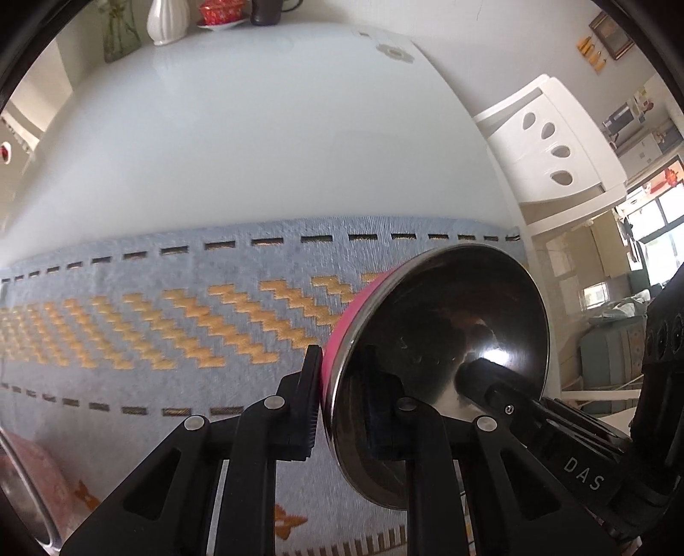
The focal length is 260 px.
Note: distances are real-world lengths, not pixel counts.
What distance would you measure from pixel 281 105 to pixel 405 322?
0.272 meters

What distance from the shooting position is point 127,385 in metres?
0.141

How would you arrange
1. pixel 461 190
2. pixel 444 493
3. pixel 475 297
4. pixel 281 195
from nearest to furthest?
pixel 444 493 → pixel 475 297 → pixel 281 195 → pixel 461 190

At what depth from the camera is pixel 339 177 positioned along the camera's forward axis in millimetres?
232

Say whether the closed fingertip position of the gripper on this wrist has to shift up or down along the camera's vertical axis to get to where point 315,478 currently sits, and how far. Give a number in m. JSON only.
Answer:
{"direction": "down", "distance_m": 0.108}

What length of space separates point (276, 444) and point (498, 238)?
0.999 ft

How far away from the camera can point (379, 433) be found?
6.9 cm

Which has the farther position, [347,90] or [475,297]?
[347,90]

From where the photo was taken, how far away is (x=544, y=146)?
37.4 centimetres

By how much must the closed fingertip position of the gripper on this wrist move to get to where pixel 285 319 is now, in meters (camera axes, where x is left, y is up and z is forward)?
(0.039, 0.012, 0.056)

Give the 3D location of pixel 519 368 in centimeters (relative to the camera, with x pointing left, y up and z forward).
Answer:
(-10.7, -4.8, 12.4)

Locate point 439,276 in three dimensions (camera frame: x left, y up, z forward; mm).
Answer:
(-48, 5, 120)

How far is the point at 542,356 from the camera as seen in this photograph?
114mm

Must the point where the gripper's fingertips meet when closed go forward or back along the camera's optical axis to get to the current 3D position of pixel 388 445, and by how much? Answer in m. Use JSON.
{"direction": "back", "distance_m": 0.066}

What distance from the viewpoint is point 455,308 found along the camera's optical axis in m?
0.132

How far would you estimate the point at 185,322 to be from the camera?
167mm

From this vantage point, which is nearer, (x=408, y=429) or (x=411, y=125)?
(x=408, y=429)

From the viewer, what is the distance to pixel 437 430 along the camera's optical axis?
0.064 metres

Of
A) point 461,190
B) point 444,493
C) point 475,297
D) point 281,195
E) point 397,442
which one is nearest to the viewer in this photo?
point 444,493

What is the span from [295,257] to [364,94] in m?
0.262

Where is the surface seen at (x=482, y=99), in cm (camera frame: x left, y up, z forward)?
(-39.8, 52.8, 51.1)

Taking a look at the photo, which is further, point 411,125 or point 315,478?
point 411,125

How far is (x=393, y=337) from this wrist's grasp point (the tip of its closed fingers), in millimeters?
31

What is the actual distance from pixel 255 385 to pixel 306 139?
0.232m

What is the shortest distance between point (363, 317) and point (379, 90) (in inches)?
14.43

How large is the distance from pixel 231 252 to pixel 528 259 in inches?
13.27

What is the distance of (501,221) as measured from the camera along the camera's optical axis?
27.7 cm
